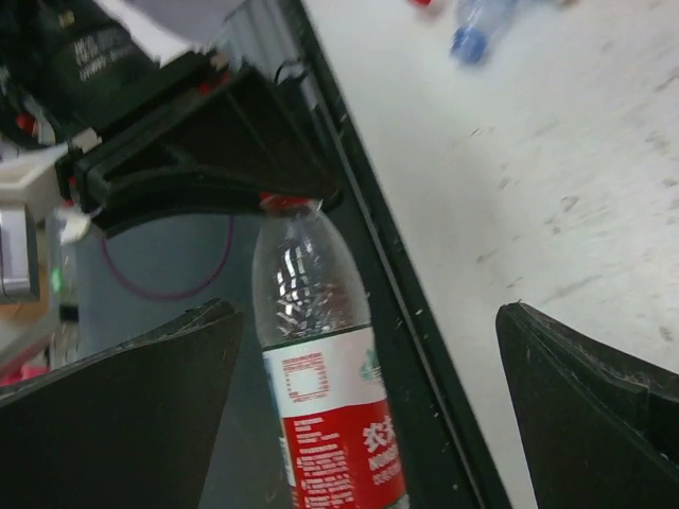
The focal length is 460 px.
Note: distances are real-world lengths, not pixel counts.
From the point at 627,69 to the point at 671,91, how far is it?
1.56 inches

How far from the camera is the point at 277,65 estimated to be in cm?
60.2

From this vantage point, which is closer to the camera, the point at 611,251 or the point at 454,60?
the point at 611,251

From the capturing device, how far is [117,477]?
8.3 centimetres

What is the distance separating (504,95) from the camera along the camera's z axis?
0.413 m

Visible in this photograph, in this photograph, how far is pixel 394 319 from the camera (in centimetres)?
42.9

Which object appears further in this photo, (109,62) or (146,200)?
(146,200)

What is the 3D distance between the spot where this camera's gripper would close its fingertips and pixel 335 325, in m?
0.091

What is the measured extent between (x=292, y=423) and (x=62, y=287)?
71.7 cm

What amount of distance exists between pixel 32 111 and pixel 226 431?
39.2cm

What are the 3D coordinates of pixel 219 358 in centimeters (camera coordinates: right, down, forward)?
(-3.4, 3.0, 13.4)

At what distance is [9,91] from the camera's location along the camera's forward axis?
0.222m

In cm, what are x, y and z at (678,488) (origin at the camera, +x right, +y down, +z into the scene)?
(4.6, 3.2, 5.9)

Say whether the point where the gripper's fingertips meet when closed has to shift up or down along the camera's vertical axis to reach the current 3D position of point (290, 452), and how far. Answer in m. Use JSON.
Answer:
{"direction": "down", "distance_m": 0.078}

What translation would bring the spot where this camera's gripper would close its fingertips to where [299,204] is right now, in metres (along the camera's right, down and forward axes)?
(-0.031, -0.046, 0.113)

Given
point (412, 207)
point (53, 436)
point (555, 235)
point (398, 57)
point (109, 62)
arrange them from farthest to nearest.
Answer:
1. point (398, 57)
2. point (412, 207)
3. point (555, 235)
4. point (109, 62)
5. point (53, 436)

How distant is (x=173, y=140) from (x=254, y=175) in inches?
1.62

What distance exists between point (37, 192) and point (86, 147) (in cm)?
2.8

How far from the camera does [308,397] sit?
225mm

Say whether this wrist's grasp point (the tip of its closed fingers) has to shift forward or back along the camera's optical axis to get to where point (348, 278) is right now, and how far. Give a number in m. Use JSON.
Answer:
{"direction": "forward", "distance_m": 0.103}

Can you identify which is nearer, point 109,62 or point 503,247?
point 109,62

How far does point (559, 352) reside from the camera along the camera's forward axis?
97 mm

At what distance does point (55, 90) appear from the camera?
0.213m

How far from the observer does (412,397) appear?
0.403 meters

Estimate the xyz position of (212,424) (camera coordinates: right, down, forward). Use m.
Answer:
(-0.035, 0.047, 0.130)

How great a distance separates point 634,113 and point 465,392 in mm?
264

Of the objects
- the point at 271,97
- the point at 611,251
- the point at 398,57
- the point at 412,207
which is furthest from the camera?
the point at 398,57
